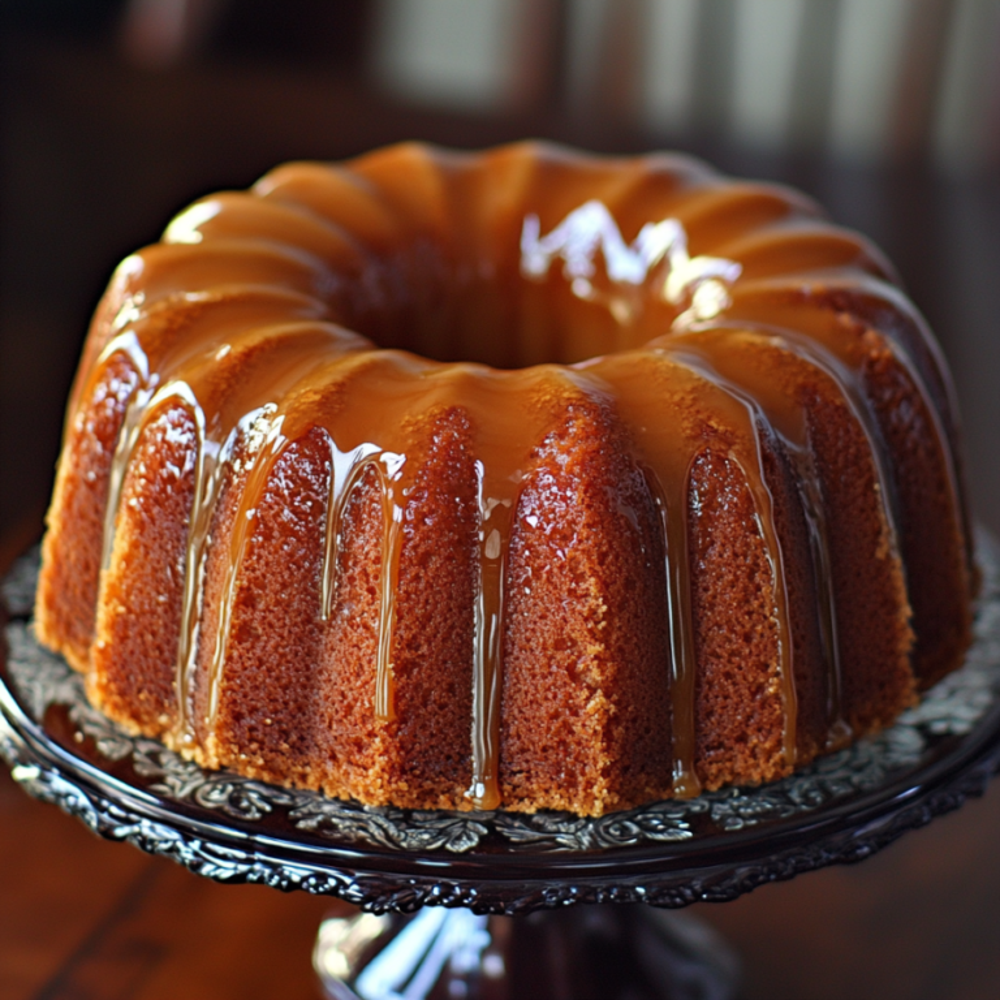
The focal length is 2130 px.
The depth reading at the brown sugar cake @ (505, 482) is 54.1 centimetres.
